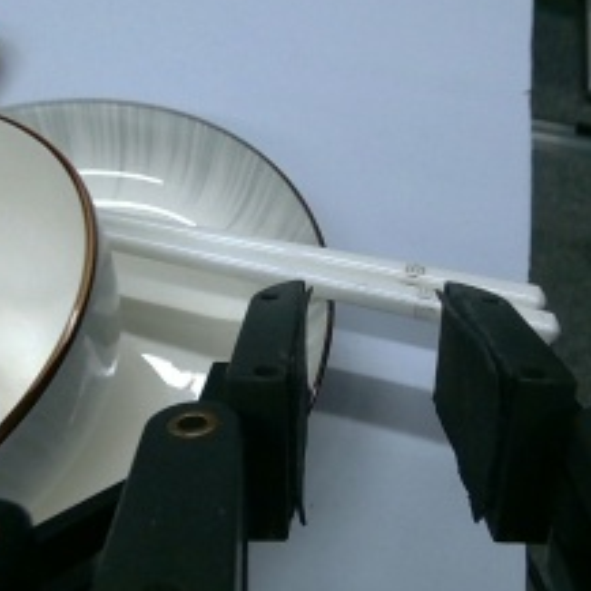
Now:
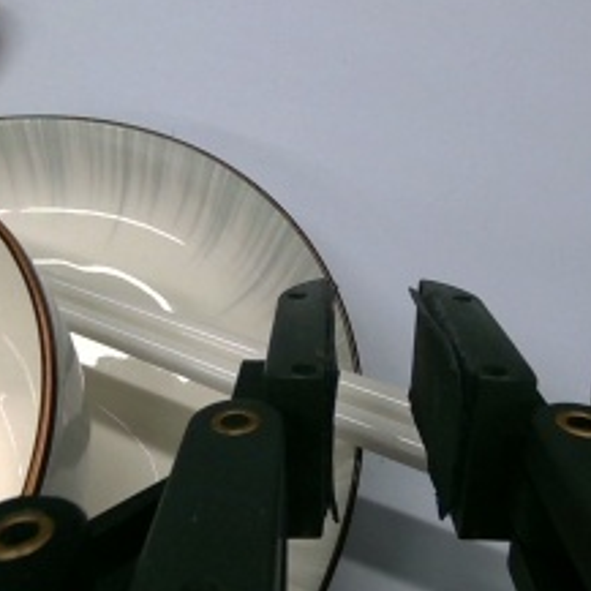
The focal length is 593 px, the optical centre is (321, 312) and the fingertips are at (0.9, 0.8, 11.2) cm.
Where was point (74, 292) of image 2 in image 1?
[111, 219]
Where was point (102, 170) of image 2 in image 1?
[102, 140]
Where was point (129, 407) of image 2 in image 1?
[154, 318]
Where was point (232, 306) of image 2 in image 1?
[229, 227]
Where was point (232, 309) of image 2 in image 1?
[230, 227]
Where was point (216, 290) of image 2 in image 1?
[211, 221]
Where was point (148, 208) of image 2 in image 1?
[144, 165]
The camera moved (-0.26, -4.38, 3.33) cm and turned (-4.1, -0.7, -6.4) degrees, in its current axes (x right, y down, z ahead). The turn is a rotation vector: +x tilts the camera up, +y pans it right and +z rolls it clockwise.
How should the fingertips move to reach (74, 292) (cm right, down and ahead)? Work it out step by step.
In image 1: (111, 219)
Lens distortion: small
Without the rotation = (111, 219) rotated by (4.1, 0.7, 6.4) degrees = (130, 153)
Disparity in y = 153 - 292 = -139 px
Pixels from centre = 153 - 312 = -159 px
Depth = (focal length * move down - pixels from centre * move ahead) / disparity = (593 * (-4.38) - (-159) * 3.33) / (-139) = (-2597.34 - (-529.47)) / (-139) = -2067.87 / (-139) = 14.9 cm
Right of the camera = (x - centre x) * depth / focal length = (74 - 321) * 14.9 / 593 = -6.2 cm
Down from the camera = (y - centre y) * depth / focal length = (292 - 312) * 14.9 / 593 = -0.5 cm
Offset = (right, down, depth) - fingertips = (-6.2, -0.5, 14.9) - (0.9, 0.8, 11.2) = (-7.1, -1.3, 3.7) cm
Between the fingers? no
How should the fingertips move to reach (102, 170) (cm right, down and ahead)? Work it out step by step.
In image 1: (102, 140)
Lens distortion: small
Without the rotation = (102, 140) rotated by (4.1, 0.7, 6.4) degrees = (128, 70)
Disparity in y = 70 - 170 = -100 px
Pixels from centre = 70 - 312 = -242 px
Depth = (focal length * move down - pixels from centre * move ahead) / disparity = (593 * (-4.38) - (-242) * 3.33) / (-100) = (-2597.34 - (-805.86)) / (-100) = -1791.48 / (-100) = 17.9 cm
Right of the camera = (x - centre x) * depth / focal length = (102 - 321) * 17.9 / 593 = -6.6 cm
Down from the camera = (y - centre y) * depth / focal length = (170 - 312) * 17.9 / 593 = -4.3 cm
Offset = (right, down, depth) - fingertips = (-6.6, -4.3, 17.9) - (0.9, 0.8, 11.2) = (-7.5, -5.1, 6.7) cm
Between the fingers? no
